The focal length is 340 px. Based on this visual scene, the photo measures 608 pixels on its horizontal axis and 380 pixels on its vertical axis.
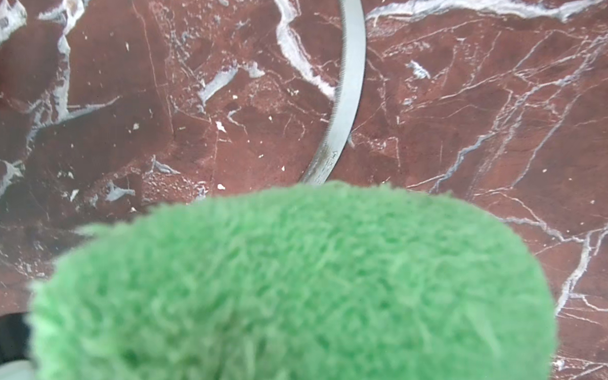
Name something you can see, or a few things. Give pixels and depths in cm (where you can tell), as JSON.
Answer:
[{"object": "blade", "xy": [348, 71], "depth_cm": 22.9}, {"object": "green fuzzy rag", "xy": [291, 352]}]

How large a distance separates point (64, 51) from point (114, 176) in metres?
0.090

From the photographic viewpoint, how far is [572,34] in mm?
203

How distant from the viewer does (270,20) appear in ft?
0.767

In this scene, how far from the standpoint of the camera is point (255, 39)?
0.237 m

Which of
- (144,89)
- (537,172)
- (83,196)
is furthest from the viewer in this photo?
(83,196)

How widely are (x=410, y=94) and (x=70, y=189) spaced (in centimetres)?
26.7

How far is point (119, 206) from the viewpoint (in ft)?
0.906

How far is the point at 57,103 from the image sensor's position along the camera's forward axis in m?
0.271

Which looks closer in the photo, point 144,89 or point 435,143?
point 435,143

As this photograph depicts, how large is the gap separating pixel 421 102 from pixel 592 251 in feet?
0.475

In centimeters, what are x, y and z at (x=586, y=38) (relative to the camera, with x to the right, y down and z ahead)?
(16.5, -8.2, 20.3)

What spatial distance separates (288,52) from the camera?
0.235 meters

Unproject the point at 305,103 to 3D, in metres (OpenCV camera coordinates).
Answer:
(0.002, -0.054, 0.238)

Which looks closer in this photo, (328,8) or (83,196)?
(328,8)

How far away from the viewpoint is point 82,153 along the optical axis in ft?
0.900

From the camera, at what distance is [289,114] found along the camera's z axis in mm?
241

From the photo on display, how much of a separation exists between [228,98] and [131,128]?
0.260ft
